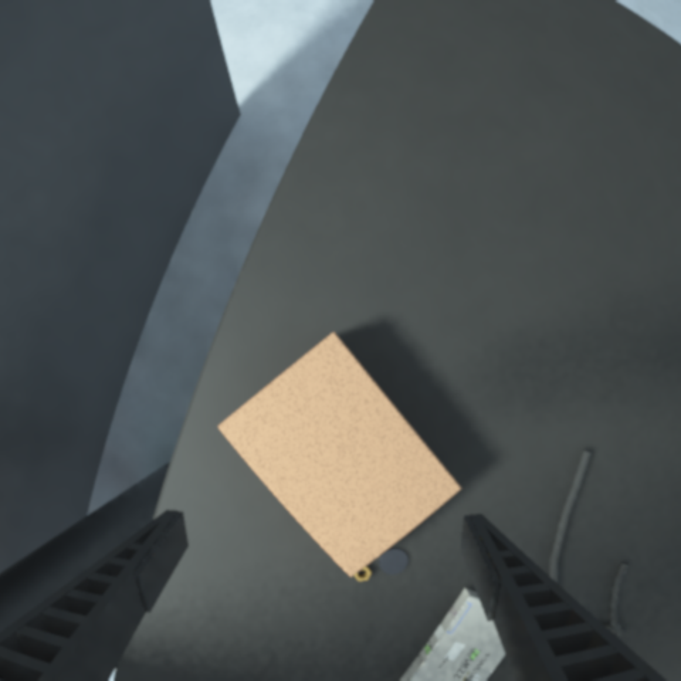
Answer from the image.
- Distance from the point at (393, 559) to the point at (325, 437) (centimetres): 10.1
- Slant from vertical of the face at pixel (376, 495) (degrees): 90
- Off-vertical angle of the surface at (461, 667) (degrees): 90
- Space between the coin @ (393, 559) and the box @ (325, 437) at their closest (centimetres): 1.4
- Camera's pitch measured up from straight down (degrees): 4
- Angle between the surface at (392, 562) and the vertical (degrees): 90
